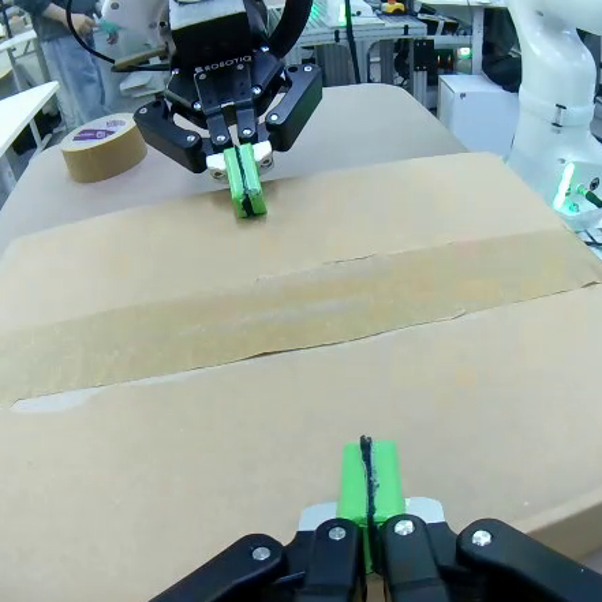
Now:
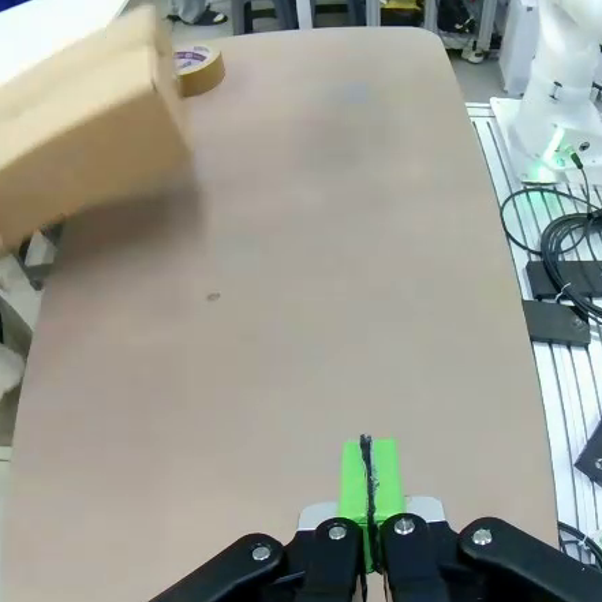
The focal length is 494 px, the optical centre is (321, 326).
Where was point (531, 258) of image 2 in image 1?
hidden
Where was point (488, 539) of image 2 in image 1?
on the gripper
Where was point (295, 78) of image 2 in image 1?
hidden
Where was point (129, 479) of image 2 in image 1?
out of view
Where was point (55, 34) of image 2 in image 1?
out of view
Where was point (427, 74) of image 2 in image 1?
[403, 120]
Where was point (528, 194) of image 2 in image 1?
hidden
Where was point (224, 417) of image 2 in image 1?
out of view
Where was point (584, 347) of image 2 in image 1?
out of view
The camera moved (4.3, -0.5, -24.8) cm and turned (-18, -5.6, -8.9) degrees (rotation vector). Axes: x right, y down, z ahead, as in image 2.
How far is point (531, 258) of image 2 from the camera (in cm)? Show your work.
Match in image 1: hidden, so can't triangulate
Estimated depth: about 73.4 cm
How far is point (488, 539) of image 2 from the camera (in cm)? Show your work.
Match in image 1: it moves with the camera, so can't triangulate
Estimated depth: about 9.5 cm
